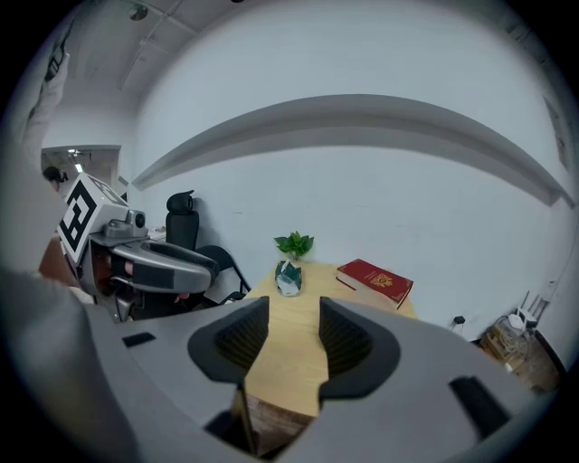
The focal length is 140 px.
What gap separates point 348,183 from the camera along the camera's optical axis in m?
0.593

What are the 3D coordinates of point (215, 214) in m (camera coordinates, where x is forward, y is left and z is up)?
(0.926, 0.563, 0.124)

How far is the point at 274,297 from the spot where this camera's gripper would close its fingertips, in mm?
422

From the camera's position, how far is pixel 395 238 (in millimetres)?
569

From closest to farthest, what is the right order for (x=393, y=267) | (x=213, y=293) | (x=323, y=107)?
(x=323, y=107) → (x=393, y=267) → (x=213, y=293)

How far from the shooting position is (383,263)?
61.5 centimetres

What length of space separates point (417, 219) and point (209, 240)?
1.376 m

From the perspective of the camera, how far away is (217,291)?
1.161 meters

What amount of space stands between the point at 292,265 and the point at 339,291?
0.234 m

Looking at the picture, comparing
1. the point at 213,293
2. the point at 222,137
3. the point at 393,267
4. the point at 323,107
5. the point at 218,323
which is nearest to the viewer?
the point at 218,323

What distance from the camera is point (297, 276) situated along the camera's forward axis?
541 mm

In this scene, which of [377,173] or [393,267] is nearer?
[377,173]

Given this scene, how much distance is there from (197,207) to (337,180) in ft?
3.499

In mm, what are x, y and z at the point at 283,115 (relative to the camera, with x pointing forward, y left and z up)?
(548, 43, 568)

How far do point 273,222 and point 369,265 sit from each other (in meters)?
0.549

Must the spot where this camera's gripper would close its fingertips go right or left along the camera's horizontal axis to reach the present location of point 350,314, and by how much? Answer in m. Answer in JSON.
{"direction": "right", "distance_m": 0.044}

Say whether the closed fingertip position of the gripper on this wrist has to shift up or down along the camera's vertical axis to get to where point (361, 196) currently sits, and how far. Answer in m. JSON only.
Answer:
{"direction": "up", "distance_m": 0.216}

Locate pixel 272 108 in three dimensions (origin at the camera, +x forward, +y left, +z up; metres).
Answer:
(0.491, 0.088, 0.553)

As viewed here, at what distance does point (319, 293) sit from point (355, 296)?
0.524ft

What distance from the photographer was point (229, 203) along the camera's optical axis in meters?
0.857

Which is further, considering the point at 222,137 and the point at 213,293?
the point at 213,293

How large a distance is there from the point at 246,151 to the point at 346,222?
70.2 cm

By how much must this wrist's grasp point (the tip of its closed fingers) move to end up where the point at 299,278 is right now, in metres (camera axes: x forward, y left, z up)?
(0.427, -0.037, -0.134)

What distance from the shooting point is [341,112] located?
49.5cm

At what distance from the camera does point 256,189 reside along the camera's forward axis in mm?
764

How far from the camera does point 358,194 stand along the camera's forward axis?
0.590m
